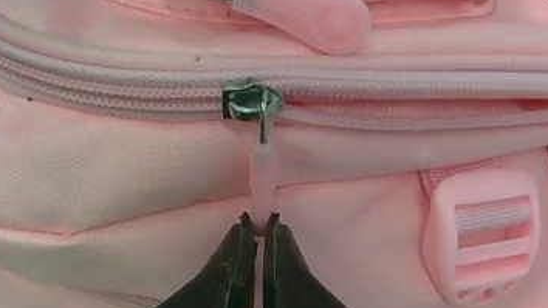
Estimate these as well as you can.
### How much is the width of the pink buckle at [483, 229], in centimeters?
3.3

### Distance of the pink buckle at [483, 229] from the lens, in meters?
0.164

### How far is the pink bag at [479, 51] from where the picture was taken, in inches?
6.0

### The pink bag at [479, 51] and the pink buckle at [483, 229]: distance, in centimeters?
4.8

